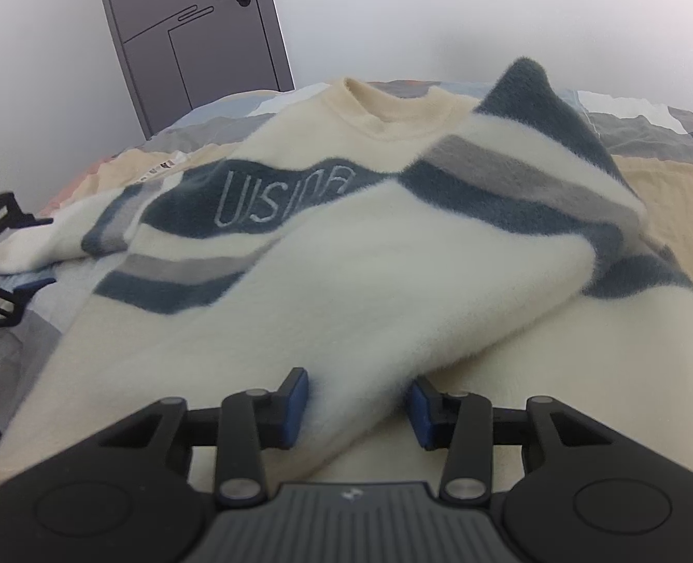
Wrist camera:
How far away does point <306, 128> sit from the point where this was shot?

Point <306, 128> is at a depth of 39.3 cm.

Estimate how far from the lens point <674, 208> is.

Point <674, 208> appears at a camera distance of 26.2 cm.

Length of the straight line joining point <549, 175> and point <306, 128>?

The distance from point <549, 175> to point <306, 128> is 25.9 cm.

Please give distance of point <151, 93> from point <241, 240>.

From point <151, 93> to point <241, 240> it is 184.0 cm.

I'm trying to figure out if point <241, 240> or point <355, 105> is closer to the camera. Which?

Looking at point <241, 240> and point <355, 105>, the camera sits closer to point <241, 240>.

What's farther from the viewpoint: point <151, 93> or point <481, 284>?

Seen from the camera, of point <151, 93> and point <481, 284> the further one is point <151, 93>.

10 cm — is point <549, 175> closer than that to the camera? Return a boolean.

False

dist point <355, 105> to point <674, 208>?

Between point <355, 105> and point <674, 208>, the distance is 37.7 cm.

